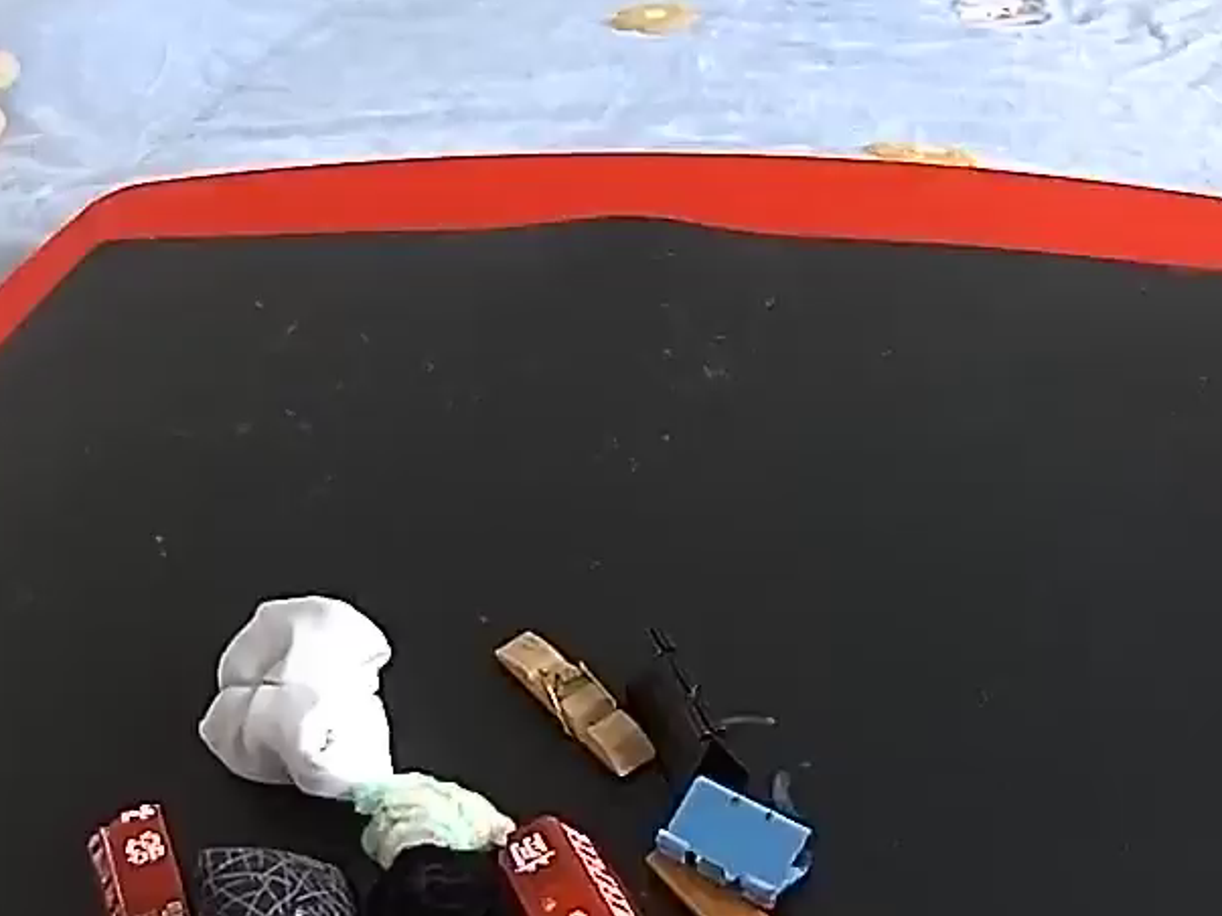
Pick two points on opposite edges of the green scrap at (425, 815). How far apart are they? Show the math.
Physical size ≈ 3.1 cm
Endpoints: (365, 825), (493, 804)
Apparent size = √((493 - 365)² + (825 - 804)²) = 130 px
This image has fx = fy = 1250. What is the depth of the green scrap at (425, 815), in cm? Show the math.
Distance from the camera = focal length · physical size / apparent size = 1250 · 3.1 / 130 = 29.8 cm
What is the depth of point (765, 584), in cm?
35.9
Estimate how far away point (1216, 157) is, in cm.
67.1
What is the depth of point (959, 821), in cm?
29.5
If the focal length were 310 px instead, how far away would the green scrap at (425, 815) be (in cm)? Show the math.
Distance from the camera = focal length · physical size / apparent size = 310 · 3.1 / 130 = 7.4 cm
